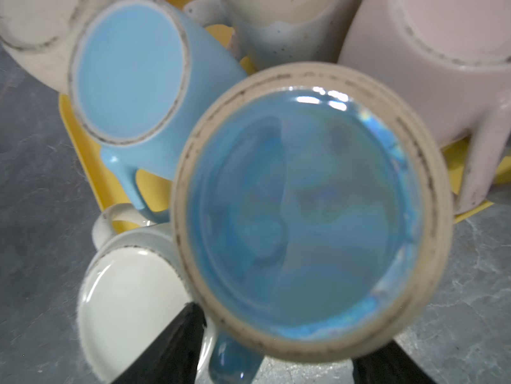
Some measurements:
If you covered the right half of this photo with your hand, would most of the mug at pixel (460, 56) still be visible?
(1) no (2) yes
1
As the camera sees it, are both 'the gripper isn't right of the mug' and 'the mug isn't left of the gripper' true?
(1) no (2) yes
2
